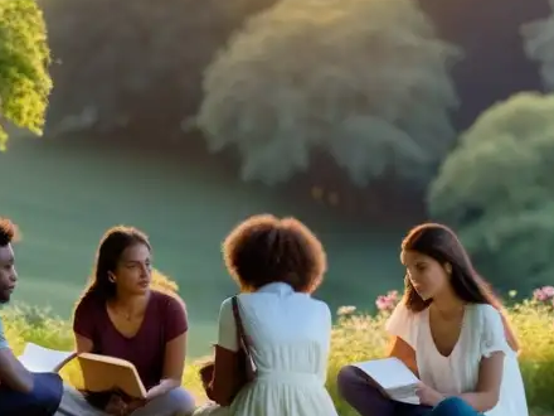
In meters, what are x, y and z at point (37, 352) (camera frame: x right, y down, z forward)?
(-1.13, 0.68, 8.09)

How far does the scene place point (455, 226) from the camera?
91.9 ft

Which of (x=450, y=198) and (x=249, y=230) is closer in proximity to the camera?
(x=249, y=230)

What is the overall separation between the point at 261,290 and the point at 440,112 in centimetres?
2376

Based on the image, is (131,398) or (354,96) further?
(354,96)

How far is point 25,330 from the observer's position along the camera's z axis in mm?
11704

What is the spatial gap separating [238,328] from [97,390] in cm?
131

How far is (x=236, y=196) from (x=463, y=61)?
5.59m

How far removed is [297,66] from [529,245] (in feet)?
21.9

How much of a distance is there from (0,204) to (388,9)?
334 inches

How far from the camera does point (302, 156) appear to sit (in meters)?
30.6

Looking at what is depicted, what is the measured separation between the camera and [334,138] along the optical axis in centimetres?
3035

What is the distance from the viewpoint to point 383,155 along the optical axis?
1180 inches

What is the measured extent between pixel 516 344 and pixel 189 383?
3.76 m

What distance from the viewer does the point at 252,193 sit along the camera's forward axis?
34.3 meters

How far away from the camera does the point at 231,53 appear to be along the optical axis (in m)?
31.5

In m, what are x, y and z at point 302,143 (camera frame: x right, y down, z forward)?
(0.47, -1.18, 30.60)

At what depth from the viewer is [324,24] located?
30561mm

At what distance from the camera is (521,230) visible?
996 inches

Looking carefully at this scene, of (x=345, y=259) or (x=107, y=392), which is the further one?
(x=345, y=259)

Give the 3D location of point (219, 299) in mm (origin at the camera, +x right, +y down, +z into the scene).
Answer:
(-1008, 1610, 29983)
